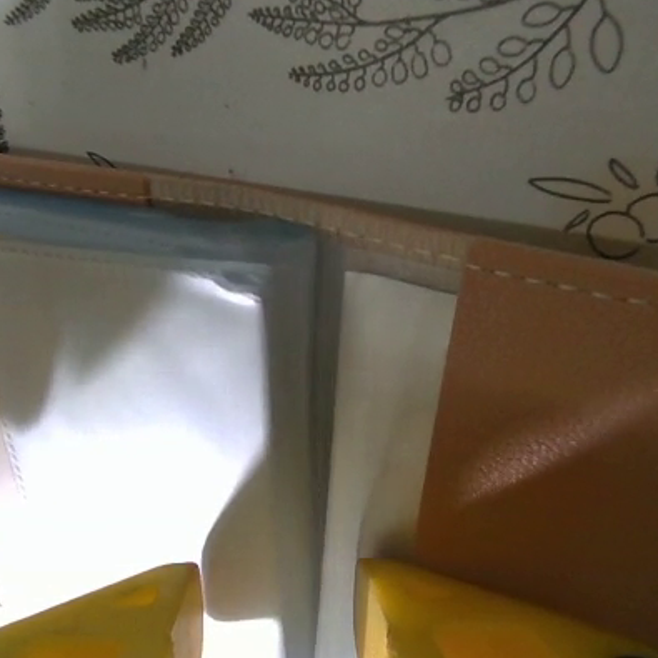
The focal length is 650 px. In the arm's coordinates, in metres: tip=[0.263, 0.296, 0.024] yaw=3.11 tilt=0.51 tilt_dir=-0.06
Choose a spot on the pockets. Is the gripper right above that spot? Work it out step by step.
Pockets: at (300, 447)
Going straight down, the gripper lands at: (287, 581)
Offset right in the picture ~ 0.001 m
Offset up in the picture ~ 0.023 m
Picture right, in the arm's axes = (cos(yaw), sin(yaw)) = (cos(3.11), sin(3.11)) = (-1.000, 0.032)
Picture up, in the arm's axes = (-sin(yaw), cos(yaw)) = (-0.032, -1.000)
Move = offset right * picture right + offset up * picture up = 0.001 * (-1.000, 0.032) + 0.023 * (-0.032, -1.000) = (-0.002, -0.023) m
New position = tip + move = (0.263, 0.296) + (-0.002, -0.023) = (0.261, 0.273) m
Distance to move = sqrt((-0.002)**2 + (-0.023)**2) = 0.023 m
Lined up (within 0.02 m)? 0.023 >= 0.02, so no
